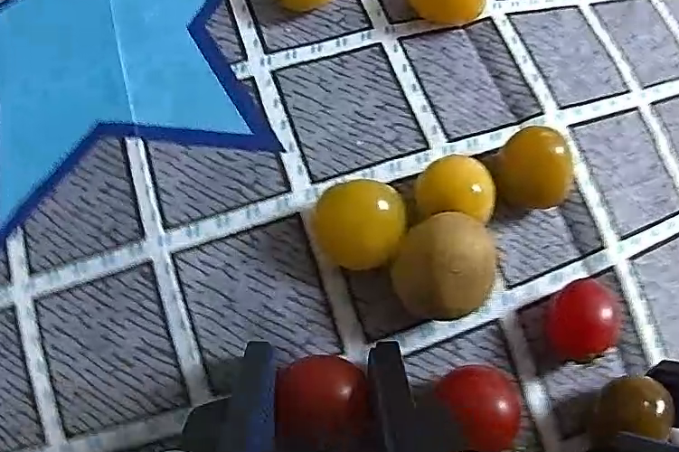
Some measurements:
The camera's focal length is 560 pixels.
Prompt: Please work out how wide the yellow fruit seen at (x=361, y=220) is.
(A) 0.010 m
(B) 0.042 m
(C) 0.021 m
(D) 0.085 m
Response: (C) 0.021 m

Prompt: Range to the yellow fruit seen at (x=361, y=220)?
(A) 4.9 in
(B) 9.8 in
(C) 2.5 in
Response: (A) 4.9 in

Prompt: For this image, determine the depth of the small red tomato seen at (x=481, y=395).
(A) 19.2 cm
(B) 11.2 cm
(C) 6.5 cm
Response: (B) 11.2 cm

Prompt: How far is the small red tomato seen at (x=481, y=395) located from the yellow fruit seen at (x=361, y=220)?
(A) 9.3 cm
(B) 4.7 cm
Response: (B) 4.7 cm

